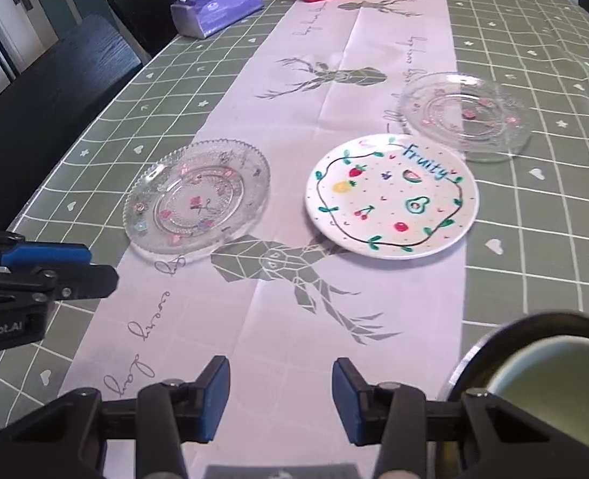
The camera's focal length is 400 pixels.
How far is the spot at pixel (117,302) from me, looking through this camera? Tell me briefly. Somewhere near 0.332 m.
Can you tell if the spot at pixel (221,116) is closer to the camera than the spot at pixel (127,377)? no
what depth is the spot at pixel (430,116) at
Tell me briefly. Roughly 0.409 m from the viewpoint.
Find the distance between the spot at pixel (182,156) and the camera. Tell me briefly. Somewhere near 0.431 m.
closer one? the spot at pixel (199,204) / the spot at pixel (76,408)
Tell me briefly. I'd say the spot at pixel (76,408).
